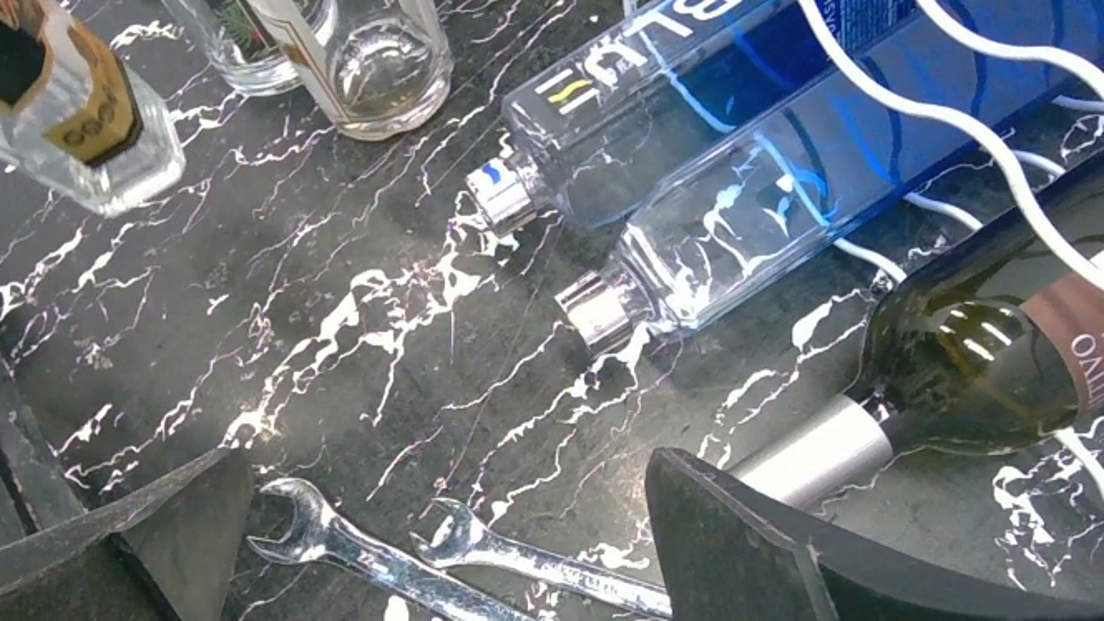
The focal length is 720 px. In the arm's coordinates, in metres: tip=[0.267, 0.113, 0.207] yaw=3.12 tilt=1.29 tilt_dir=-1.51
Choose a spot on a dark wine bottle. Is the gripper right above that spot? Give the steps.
Dark wine bottle: at (1005, 351)
Spot straight below the gripper: (560, 573)
Offset right in the image ≈ 0.164 m
Offset up in the image ≈ 0.058 m
Image right, in the arm's axes = (cos(yaw), sin(yaw)) = (cos(3.12), sin(3.12)) = (-1.000, 0.022)
Image up, in the arm's axes = (-sin(yaw), cos(yaw)) = (-0.022, -1.000)
Move = offset right · image right + offset up · image up = 0.164 · (-1.000, 0.022) + 0.058 · (-0.022, -1.000) = (-0.165, -0.054) m
New position = tip + move = (0.267, 0.113) + (-0.165, -0.054) = (0.102, 0.059) m
Distance to move = √((-0.165)² + (-0.054)²) = 0.174 m
Lined up (within 0.02 m)? 0.174 ≥ 0.02, so no
